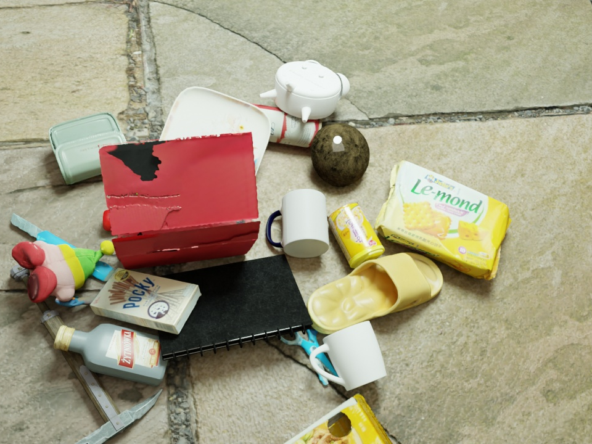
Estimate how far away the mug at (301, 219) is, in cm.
99.5
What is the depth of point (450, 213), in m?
1.009
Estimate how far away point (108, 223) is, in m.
0.950
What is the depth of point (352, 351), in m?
0.851
